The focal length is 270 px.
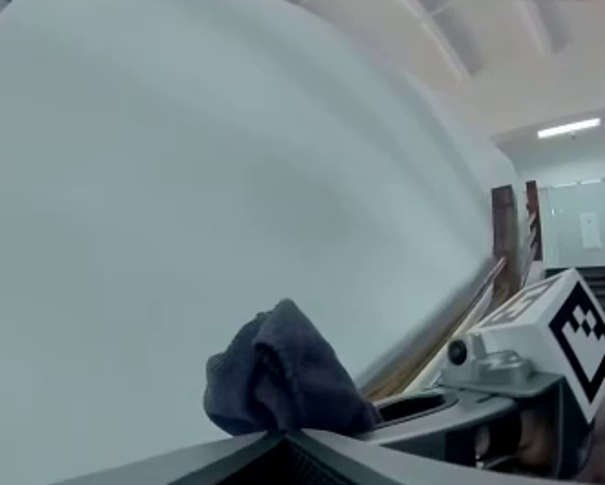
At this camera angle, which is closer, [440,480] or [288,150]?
[440,480]

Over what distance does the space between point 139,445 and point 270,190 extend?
1.590ft

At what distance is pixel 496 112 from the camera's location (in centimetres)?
423.5

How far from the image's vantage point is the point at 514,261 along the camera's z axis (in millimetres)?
1456

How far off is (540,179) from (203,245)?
6296mm

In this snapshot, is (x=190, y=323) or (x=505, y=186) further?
(x=505, y=186)

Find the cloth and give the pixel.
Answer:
(279, 369)

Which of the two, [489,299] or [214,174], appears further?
[489,299]

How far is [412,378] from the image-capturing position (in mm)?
566

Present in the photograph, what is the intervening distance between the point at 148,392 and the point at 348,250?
498mm

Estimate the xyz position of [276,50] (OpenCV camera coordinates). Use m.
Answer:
(-0.060, -0.469, 0.621)

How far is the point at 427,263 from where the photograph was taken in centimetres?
89.5

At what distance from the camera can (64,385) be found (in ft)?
0.830

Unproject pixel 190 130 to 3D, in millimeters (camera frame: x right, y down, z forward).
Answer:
(-186, -195, 445)

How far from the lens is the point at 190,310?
38.7 cm

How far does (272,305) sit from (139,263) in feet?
0.765

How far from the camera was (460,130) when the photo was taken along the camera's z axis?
4.971 ft

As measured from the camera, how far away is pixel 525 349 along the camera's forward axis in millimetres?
126
